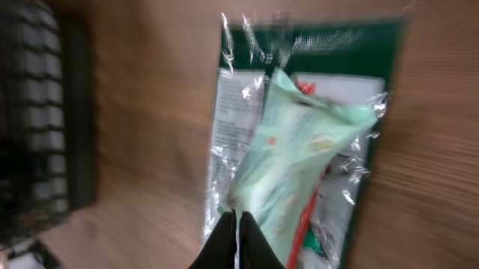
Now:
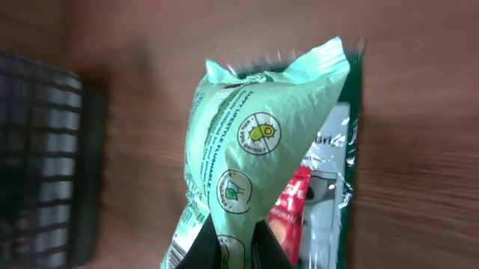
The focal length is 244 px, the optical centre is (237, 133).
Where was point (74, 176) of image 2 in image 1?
[64, 128]
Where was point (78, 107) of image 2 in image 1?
[57, 49]
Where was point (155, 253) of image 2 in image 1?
[161, 203]
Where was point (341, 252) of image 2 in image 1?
[351, 221]
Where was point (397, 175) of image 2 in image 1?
[417, 158]
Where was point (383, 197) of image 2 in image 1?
[398, 177]
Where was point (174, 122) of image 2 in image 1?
[175, 76]
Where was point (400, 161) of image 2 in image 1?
[423, 146]
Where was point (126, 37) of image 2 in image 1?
out of view
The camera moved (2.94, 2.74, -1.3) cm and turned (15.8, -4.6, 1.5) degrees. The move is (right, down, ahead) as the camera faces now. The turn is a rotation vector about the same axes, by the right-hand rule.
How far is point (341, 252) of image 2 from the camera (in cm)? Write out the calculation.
Same point in image 1: (351, 221)
Lens distortion: small
Corrected for the turn = (351, 221) rotated by (-15.8, 4.6, -1.5) degrees = (401, 311)
Disparity in x = 401 − 341 = 60 px
Pixels from centre = 401 − 237 = 164 px
Depth = (focal length × move right − pixels from centre × move ahead) ÷ disparity = (244 × 2.94 − 164 × (-1.3)) ÷ 60 = (717.36 − (-213.2)) ÷ 60 = 930.56 ÷ 60 = 15.5 cm
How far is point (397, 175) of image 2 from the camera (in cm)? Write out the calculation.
Same point in image 1: (417, 158)
Lens distortion: small
Corrected for the turn = (417, 158) rotated by (-15.8, 4.6, -1.5) degrees = (465, 228)
Disparity in x = 465 − 397 = 68 px
Pixels from centre = 465 − 237 = 228 px
Depth = (focal length × move right − pixels from centre × move ahead) ÷ disparity = (244 × 2.94 − 228 × (-1.3)) ÷ 68 = (717.36 − (-296.4)) ÷ 68 = 1013.76 ÷ 68 = 14.9 cm
